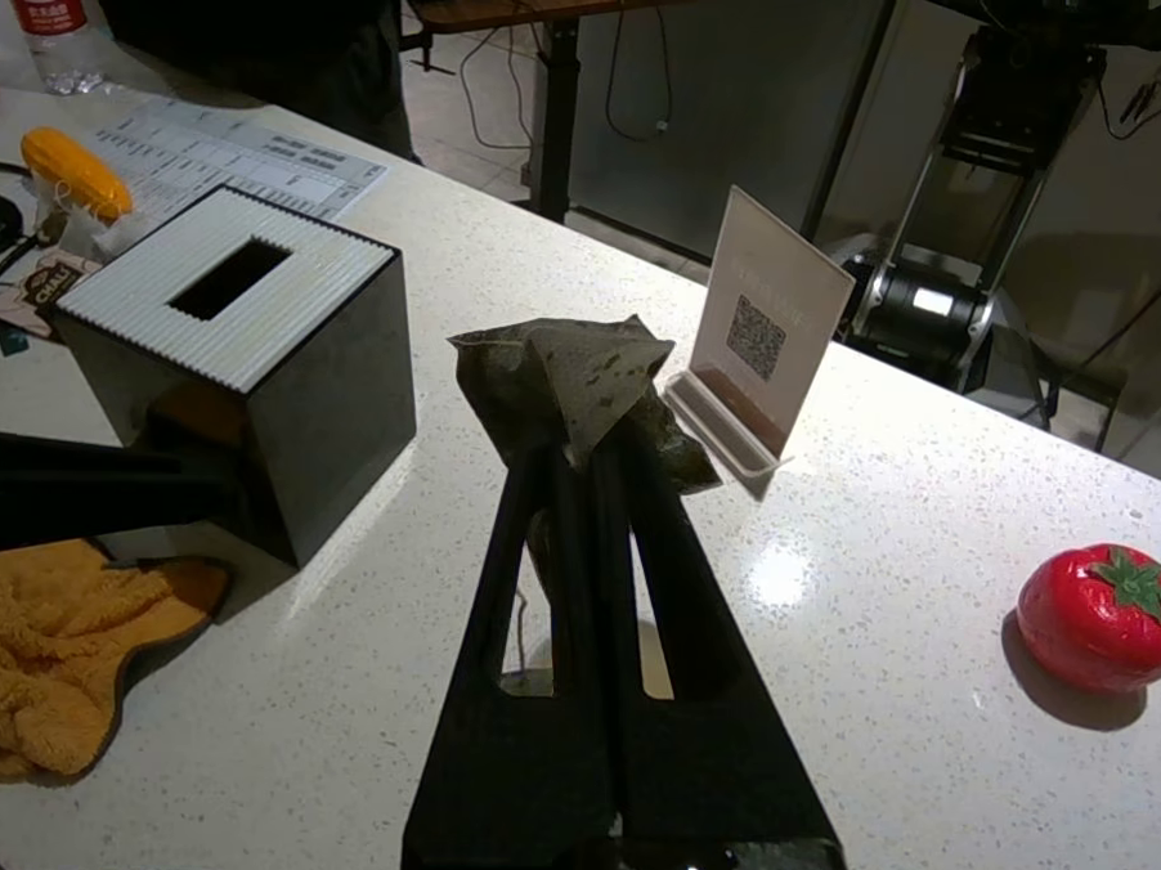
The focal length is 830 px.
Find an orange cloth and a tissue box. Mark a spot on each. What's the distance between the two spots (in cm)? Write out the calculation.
Orange cloth: at (39, 619), depth ~ 44.7 cm
Tissue box: at (233, 332), depth ~ 41.7 cm
Gap across the image ~ 19.0 cm
Depth gap = 44.7 - 41.7 = 3.0 cm
Straight-line distance = sqrt(gap across the image**2 + depth gap**2) = sqrt(19.0**2 + 3.0**2) = 19.2 cm
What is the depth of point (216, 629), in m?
0.48
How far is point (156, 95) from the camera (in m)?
0.88
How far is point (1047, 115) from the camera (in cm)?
115.1
